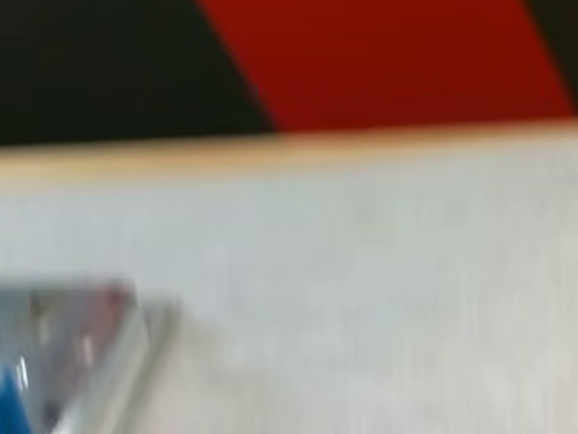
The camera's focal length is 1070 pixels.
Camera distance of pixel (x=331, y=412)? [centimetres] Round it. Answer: 55cm
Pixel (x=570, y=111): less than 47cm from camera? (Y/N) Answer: N
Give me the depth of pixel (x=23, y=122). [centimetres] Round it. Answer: 114cm
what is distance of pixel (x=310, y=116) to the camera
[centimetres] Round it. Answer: 110cm
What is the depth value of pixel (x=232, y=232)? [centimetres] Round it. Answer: 70cm
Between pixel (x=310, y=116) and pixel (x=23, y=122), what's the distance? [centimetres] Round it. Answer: 31cm
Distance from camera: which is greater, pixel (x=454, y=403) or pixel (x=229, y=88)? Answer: pixel (x=229, y=88)
